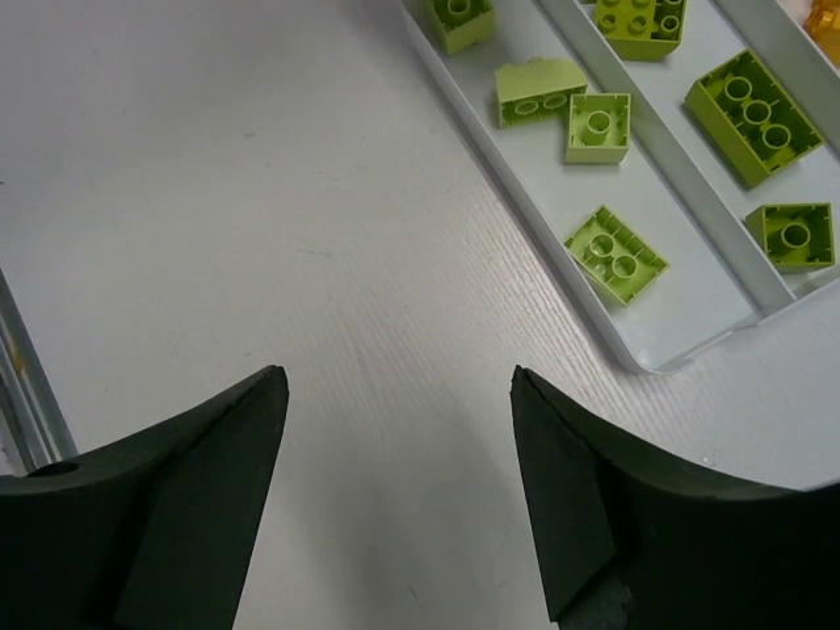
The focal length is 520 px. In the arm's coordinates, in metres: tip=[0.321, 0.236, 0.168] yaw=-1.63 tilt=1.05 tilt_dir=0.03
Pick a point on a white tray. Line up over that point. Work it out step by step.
White tray: pixel (672, 189)
Spot straight below the gripper: (448, 392)
Error right in the image ≈ 0.127 m
Error up in the image ≈ 0.114 m
Image right, in the arm's axes = (cos(yaw), sin(yaw)) = (cos(-1.63), sin(-1.63)) = (-0.059, -0.998)
Image up, in the arm's axes = (-sin(yaw), cos(yaw)) = (0.998, -0.059)
Move = error right · image right + error up · image up = 0.127 · (-0.059, -0.998) + 0.114 · (0.998, -0.059) = (0.106, -0.133) m
Target = tip + move = (0.321, 0.236) + (0.106, -0.133) = (0.427, 0.103) m
Distance to move = √(0.106² + (-0.133)²) = 0.170 m
Lined up before moving (within 0.02 m)? 0.170 ≥ 0.02, so no
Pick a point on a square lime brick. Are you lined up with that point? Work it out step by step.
Square lime brick: pixel (794, 232)
Spot straight below the gripper: (448, 392)
Error right in the image ≈ 0.180 m
Error up in the image ≈ 0.082 m
Image right, in the arm's axes = (cos(yaw), sin(yaw)) = (cos(-1.63), sin(-1.63)) = (-0.059, -0.998)
Image up, in the arm's axes = (-sin(yaw), cos(yaw)) = (0.998, -0.059)
Move = error right · image right + error up · image up = 0.180 · (-0.059, -0.998) + 0.082 · (0.998, -0.059) = (0.071, -0.184) m
Target = tip + move = (0.321, 0.236) + (0.071, -0.184) = (0.392, 0.052) m
Distance to move = √(0.071² + (-0.184)²) = 0.197 m
Lined up (within 0.02 m)? 0.197 ≥ 0.02, so no
